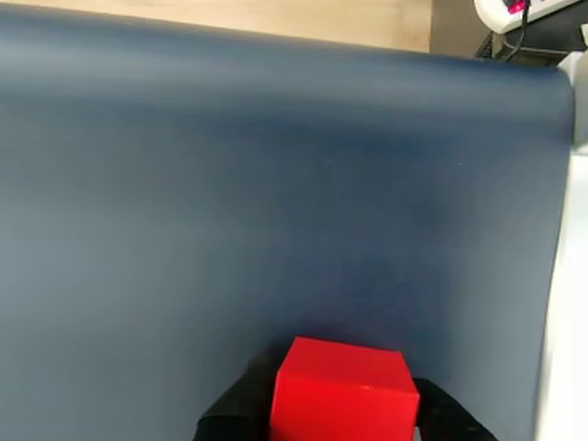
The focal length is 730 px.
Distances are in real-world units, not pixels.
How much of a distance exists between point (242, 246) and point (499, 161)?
7.3cm

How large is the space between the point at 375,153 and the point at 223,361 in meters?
0.068

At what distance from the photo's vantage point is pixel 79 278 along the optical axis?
18.9 centimetres

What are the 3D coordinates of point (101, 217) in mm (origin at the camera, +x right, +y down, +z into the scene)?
(-51, -1, 190)

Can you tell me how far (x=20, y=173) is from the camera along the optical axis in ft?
0.619

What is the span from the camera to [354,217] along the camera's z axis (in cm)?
19.3

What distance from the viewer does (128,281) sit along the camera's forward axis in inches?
7.47

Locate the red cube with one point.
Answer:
[337, 433]

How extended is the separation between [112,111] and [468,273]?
0.105 meters

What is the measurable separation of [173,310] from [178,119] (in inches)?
1.97

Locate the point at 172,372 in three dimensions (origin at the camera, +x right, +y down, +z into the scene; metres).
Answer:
(-0.033, 0.040, 0.190)

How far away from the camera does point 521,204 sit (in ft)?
0.639

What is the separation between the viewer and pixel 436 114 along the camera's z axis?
0.191 m

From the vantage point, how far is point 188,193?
191 mm

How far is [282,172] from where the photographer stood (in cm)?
19.1
